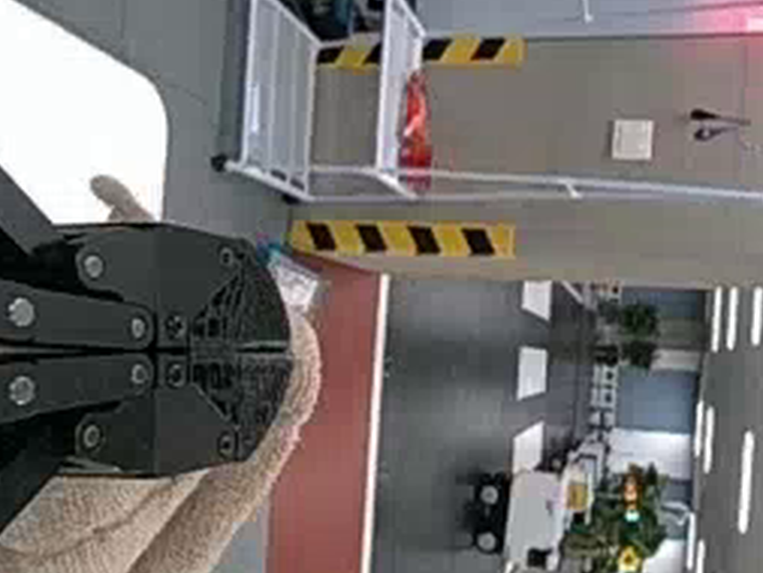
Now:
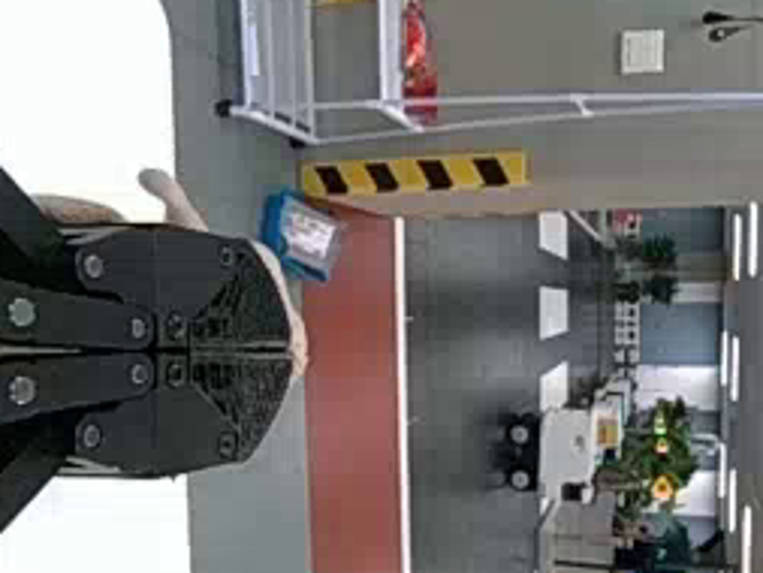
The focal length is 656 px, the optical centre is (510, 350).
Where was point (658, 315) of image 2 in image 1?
[636, 379]
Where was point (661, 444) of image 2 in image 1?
[631, 511]
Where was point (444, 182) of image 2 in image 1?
[432, 248]
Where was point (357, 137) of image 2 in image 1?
[350, 198]
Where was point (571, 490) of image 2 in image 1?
[537, 555]
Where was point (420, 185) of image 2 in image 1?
[408, 249]
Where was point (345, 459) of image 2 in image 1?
[308, 515]
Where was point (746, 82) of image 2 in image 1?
[729, 178]
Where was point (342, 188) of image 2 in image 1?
[331, 245]
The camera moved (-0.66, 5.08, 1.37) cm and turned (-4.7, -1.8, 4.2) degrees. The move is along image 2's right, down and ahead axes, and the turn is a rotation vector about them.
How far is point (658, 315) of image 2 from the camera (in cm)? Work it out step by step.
In image 1: (636, 379)
Lens distortion: small
Corrected for the turn = (636, 379) rotated by (4.7, 1.8, -4.2) degrees = (657, 315)
Shift in x = 657 − 658 = -1 px, too small to triangulate
Depth ≈ 1460.8 cm
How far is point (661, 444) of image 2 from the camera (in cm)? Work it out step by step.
In image 1: (631, 511)
Lens distortion: small
Corrected for the turn = (631, 511) rotated by (4.7, 1.8, -4.2) degrees = (660, 446)
Shift in y = 446 − 444 = 2 px, too small to triangulate
Depth ≈ 969.9 cm
